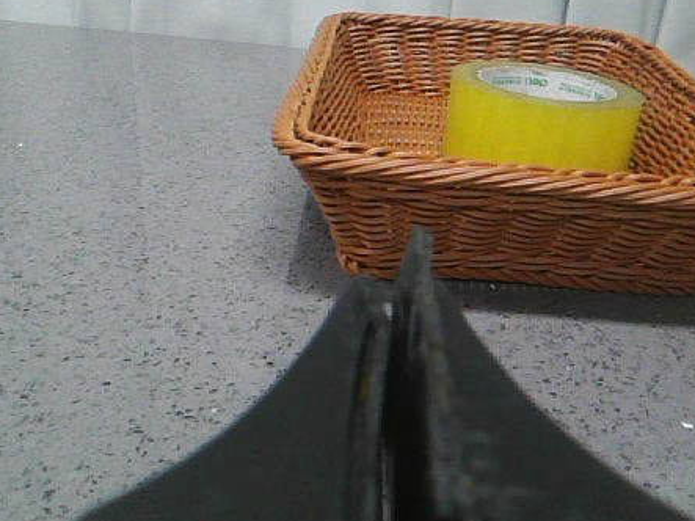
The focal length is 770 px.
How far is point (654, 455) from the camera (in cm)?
25.0
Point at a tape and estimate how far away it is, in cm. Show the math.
Location: (523, 113)
Edge pixels: (449, 105), (636, 126)
Span in the image = sqrt((636 - 449)^2 + (126 - 105)^2) = 188 px
Real span: about 10.3 cm
Distance = focal length * real span / span in the image = 770 * 10.3 / 188 = 42.2 cm
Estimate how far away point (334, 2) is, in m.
0.767
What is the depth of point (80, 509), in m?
0.208
